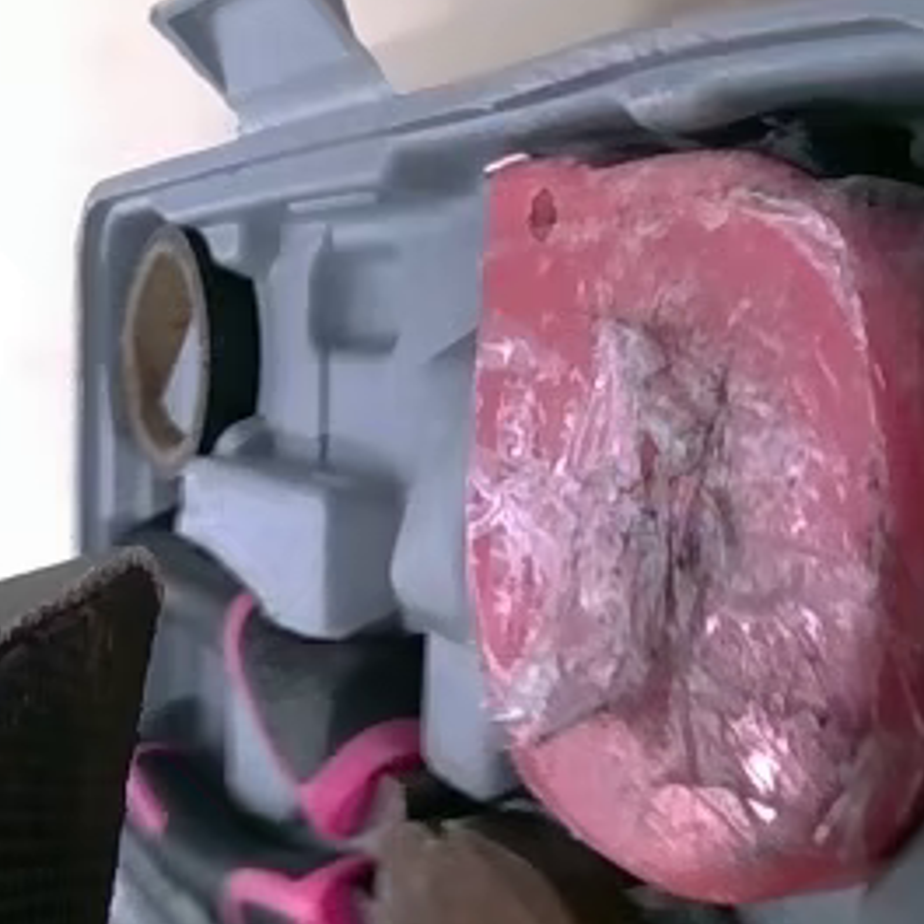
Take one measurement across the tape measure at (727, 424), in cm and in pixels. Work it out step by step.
True size ≈ 5.2 cm
Endpoints: (713, 900), (736, 152)
Size in pixels = √((736 − 713)² + (900 − 152)²) = 748 px
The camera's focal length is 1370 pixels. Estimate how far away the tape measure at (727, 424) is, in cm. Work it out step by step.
Depth = focal length × true size / size in pixels = 1370 × 5.2 / 748 = 9.5 cm
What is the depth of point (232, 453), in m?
0.190
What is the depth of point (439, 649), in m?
0.152
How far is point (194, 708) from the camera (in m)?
0.208
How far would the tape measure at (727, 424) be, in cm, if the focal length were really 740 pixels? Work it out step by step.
Depth = focal length × true size / size in pixels = 740 × 5.2 / 748 = 5.1 cm
